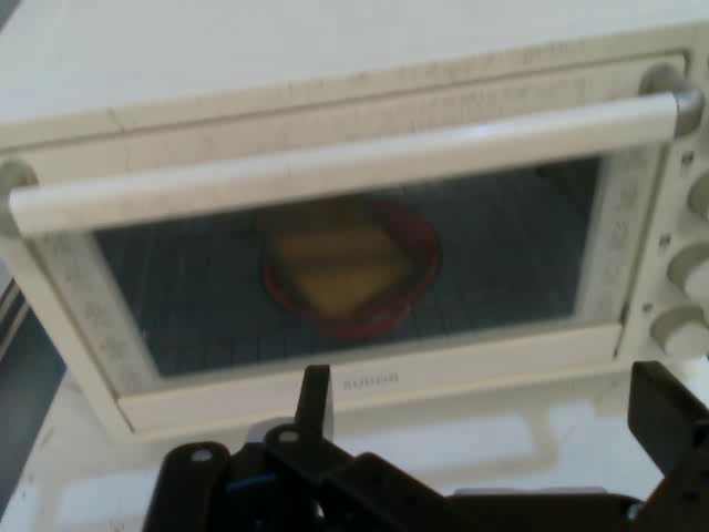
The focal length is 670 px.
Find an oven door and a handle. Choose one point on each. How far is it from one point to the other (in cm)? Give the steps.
Oven door: pixel (355, 266), depth: about 44.9 cm
Handle: pixel (345, 161), depth: about 33.9 cm
Offset across the image: about 5.4 cm
Depth offset = 44.9 - 33.9 = 11.0 cm
Distance = sqrt(offset across the image^2 + depth offset^2) = sqrt(5.4^2 + 11.0^2) = 12.3 cm
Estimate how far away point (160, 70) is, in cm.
38.7
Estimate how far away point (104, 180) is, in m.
0.344
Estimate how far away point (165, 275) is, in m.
0.430
